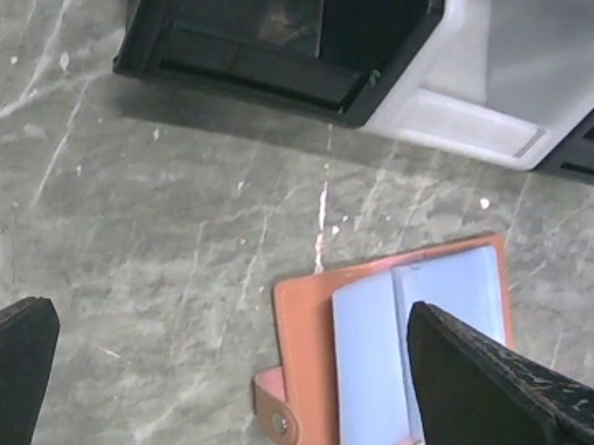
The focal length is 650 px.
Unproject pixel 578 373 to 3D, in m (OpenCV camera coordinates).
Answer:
(0.188, 0.101, 0.442)

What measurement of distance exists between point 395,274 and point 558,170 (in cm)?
11.9

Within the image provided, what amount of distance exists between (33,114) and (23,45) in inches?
1.10

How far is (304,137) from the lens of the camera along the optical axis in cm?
32.7

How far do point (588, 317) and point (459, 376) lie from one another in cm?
37.6

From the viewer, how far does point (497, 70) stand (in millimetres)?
389

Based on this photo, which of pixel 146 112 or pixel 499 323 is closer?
pixel 146 112

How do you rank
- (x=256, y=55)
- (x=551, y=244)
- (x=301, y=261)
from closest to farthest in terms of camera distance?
(x=256, y=55), (x=301, y=261), (x=551, y=244)

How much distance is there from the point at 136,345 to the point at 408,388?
0.151m

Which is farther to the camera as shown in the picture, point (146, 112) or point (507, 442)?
point (146, 112)

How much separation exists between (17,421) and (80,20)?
19.5 centimetres

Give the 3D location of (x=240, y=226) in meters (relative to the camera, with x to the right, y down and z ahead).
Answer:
(-0.027, 0.002, 0.306)

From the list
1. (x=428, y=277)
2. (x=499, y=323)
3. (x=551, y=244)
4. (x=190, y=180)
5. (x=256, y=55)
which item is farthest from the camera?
(x=551, y=244)

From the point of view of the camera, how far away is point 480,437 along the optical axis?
0.338 ft

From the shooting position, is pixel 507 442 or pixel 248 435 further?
pixel 248 435

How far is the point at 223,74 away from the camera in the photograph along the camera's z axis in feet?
0.870

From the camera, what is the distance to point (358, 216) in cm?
34.4

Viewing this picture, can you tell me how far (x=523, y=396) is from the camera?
91 millimetres

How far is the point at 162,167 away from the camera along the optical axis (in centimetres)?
28.6

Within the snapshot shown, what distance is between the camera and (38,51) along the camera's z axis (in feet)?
0.847

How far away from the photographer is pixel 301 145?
326 millimetres

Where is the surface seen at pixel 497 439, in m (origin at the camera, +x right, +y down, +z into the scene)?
(0.029, 0.032, 0.096)

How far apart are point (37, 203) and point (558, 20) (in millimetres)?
286
